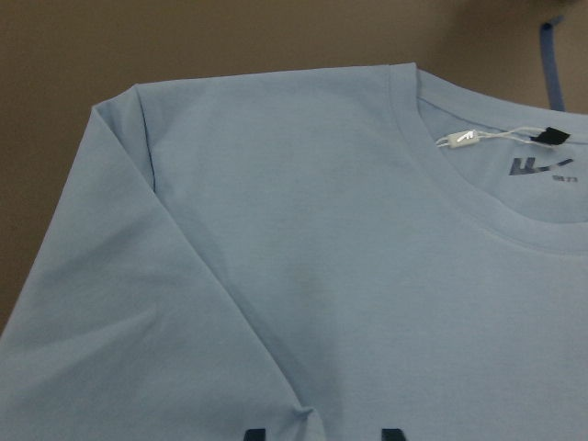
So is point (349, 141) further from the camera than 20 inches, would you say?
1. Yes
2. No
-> 2
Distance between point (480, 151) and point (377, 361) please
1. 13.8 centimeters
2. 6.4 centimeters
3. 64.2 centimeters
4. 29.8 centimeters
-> 1
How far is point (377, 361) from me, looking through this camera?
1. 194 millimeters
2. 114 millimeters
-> 1
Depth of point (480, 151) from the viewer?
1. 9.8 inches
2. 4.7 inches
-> 1
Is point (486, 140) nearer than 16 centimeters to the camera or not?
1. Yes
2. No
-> 2
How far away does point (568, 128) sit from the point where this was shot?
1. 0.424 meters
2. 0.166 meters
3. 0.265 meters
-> 3
